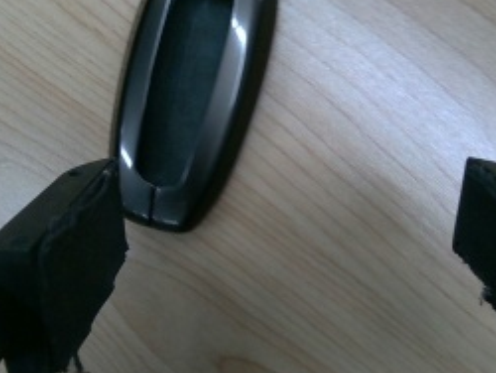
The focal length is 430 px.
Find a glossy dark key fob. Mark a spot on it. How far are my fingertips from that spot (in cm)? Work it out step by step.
Where the fingertips would meet: at (285, 181), depth ≈ 11.2 cm
Glossy dark key fob: at (195, 64), depth ≈ 12.3 cm
Ahead = object depth - fingertip depth = 12.3 - 11.2 = 1.1 cm
Right of the fingertips ≈ -2.5 cm
Down from the fingertips ≈ -3.3 cm
Distance = √(ahead² + right² + down²) = √(1.1² + (-2.5)² + (-3.3)²) = 4.3 cm
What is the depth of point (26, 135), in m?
0.14
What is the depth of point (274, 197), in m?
0.13
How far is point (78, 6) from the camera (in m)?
0.14
